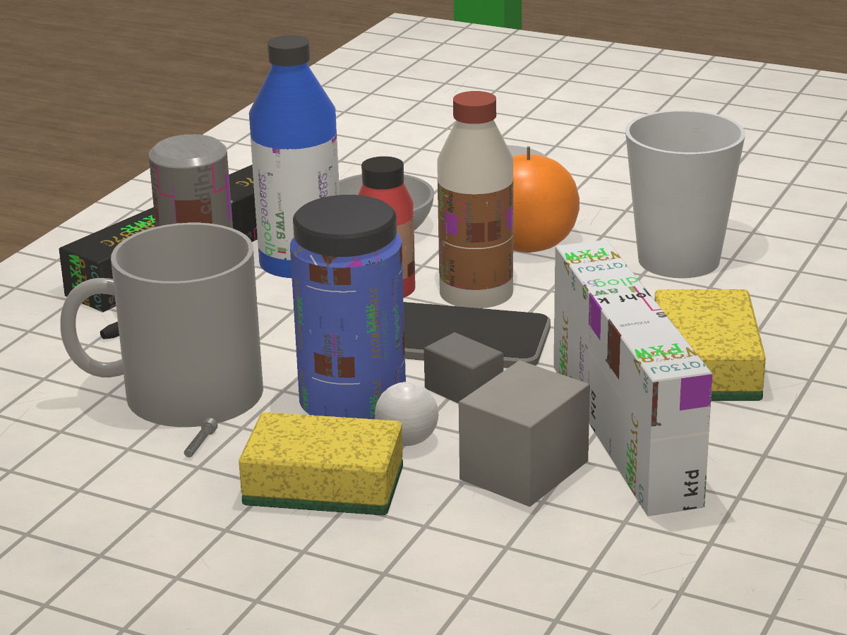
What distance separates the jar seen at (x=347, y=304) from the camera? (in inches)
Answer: Around 44.0 inches.
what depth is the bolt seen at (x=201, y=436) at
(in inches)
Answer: 45.1 inches.
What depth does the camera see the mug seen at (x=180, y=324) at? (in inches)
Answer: The mug seen at (x=180, y=324) sits about 44.7 inches away.
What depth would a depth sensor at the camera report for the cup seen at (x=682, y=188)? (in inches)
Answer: Close to 51.3 inches.
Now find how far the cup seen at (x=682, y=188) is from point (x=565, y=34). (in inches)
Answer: Looks like 123.7 inches.
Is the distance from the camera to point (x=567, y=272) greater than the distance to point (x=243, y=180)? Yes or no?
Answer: No
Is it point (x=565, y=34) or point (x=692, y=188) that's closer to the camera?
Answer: Closer: point (x=692, y=188)
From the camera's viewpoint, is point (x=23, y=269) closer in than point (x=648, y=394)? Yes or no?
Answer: No
